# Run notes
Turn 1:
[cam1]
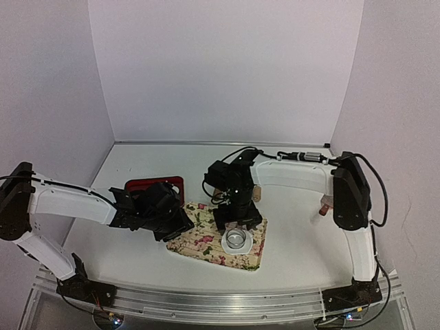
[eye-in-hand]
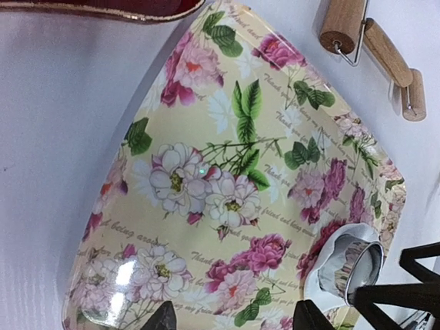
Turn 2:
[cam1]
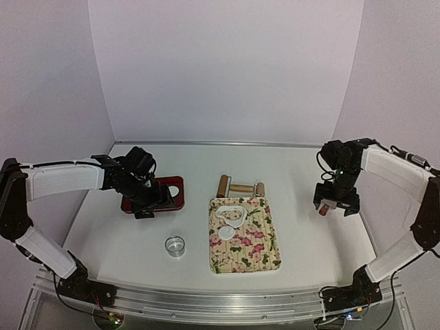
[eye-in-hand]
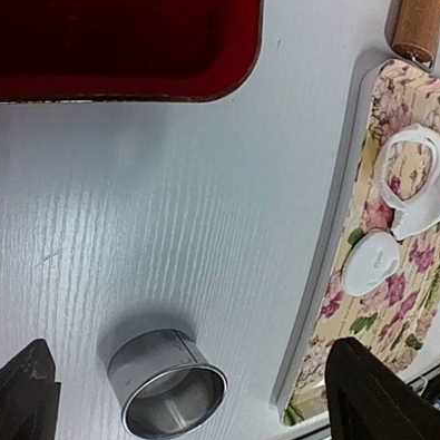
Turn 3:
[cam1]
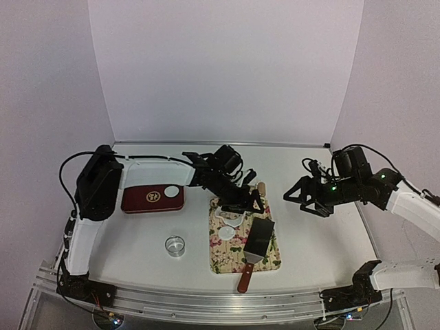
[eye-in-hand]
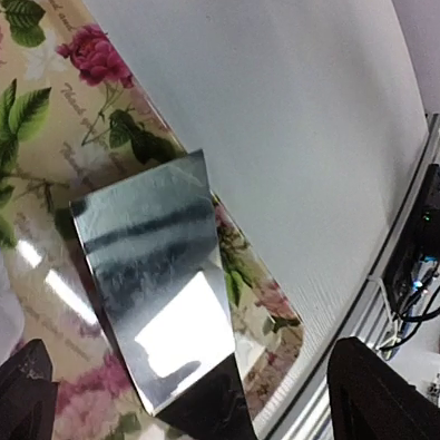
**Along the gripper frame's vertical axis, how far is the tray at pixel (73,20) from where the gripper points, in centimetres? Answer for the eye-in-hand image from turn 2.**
up 8.1

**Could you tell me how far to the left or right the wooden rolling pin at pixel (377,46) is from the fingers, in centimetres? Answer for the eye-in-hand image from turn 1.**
right 13.1

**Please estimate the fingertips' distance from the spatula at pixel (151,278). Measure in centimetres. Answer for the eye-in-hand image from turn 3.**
8.1

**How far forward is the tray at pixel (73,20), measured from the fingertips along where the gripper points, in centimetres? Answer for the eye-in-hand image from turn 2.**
8.9

